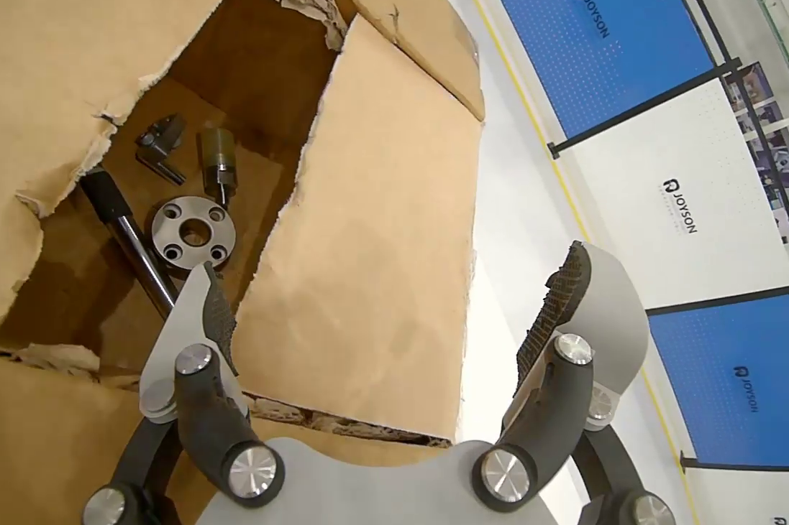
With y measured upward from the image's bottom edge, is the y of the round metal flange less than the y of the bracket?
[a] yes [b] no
a
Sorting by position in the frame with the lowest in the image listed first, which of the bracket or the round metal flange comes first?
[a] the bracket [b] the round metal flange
b
